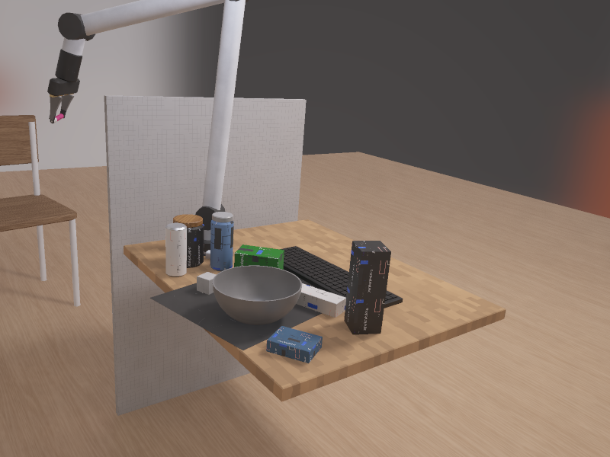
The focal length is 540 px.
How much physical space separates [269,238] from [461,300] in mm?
654

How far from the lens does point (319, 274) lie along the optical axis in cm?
145.7

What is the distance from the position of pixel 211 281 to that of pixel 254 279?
4.22 inches

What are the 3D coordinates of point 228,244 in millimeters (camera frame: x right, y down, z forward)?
(-204, 42, 1451)

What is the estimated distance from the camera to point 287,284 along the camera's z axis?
128.1 centimetres

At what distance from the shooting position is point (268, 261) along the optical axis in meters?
1.394

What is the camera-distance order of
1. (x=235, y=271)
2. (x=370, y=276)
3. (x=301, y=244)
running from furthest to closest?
(x=301, y=244)
(x=235, y=271)
(x=370, y=276)

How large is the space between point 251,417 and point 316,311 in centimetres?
79.7

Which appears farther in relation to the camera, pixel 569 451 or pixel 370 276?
pixel 569 451

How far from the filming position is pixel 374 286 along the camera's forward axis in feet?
3.799

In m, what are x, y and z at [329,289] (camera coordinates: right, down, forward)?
(0.063, 0.155, 1.374)

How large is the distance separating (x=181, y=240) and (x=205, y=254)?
0.572ft

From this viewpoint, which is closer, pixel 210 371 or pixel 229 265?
pixel 229 265

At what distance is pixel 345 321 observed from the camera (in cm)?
123.3

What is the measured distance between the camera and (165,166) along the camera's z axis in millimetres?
1699

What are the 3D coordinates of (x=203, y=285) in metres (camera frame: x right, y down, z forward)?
(-0.246, 0.138, 1.325)

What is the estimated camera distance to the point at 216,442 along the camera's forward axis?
1761 mm

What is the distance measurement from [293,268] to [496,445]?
3.249ft

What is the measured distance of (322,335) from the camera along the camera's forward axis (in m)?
1.173

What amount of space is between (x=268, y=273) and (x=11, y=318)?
1.691 m

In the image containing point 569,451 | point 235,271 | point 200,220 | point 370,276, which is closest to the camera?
point 370,276

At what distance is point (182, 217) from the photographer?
1477mm

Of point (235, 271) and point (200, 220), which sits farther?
point (200, 220)
